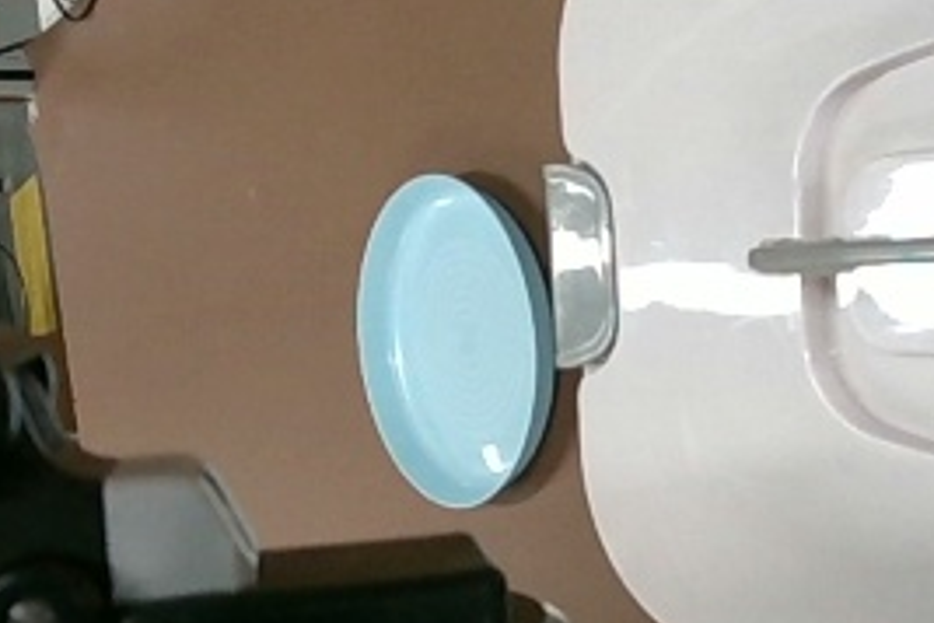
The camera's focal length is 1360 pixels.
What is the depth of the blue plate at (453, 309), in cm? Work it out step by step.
Real span ≈ 17.7 cm
Edges: (454, 180), (454, 505)
Span in pixels = 505 - 180 = 325 px
Distance = focal length * real span / span in pixels = 1360 * 17.7 / 325 = 74.1 cm
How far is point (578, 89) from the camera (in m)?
0.419
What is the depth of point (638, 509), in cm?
41.0
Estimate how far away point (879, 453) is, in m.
0.336
